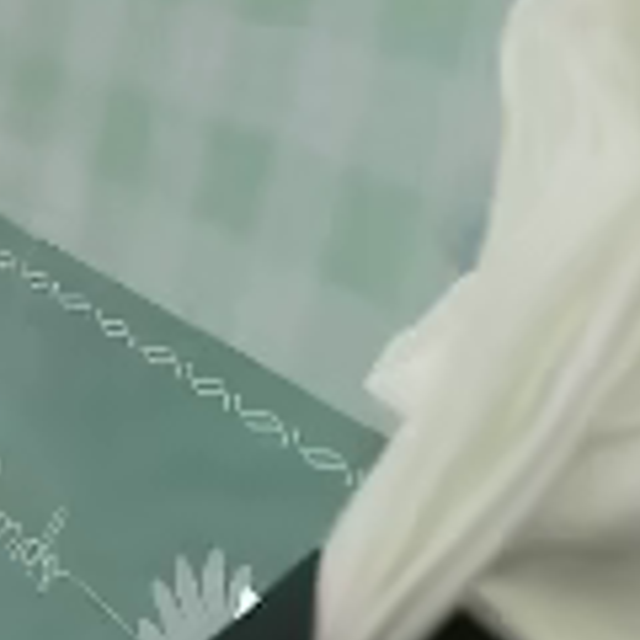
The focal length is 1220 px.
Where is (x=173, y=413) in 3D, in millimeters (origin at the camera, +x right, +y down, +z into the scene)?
(-60, 38, 497)

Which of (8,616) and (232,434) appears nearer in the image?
(232,434)

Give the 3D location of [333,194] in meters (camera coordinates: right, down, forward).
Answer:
(0.005, -0.044, 0.430)

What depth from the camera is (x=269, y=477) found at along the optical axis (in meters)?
0.450

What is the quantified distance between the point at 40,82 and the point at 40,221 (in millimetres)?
66

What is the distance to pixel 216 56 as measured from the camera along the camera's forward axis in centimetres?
48.5

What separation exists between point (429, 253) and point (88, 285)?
0.208 m

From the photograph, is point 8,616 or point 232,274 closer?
point 232,274

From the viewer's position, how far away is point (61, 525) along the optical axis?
0.560 meters

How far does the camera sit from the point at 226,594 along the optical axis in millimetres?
468

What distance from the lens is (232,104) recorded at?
0.475 m

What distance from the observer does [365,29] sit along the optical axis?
42.2 cm

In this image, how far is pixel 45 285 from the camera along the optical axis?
576mm

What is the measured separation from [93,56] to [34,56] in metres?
0.054

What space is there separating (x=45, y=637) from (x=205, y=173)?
9.27 inches

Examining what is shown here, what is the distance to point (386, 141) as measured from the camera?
412mm

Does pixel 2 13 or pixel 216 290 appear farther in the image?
pixel 2 13

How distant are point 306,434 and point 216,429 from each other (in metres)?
0.054

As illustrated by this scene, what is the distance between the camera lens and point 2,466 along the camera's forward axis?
1.977 feet

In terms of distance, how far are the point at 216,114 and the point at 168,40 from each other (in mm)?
49

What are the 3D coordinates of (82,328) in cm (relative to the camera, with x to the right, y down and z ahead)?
(-10.7, 0.4, 55.2)
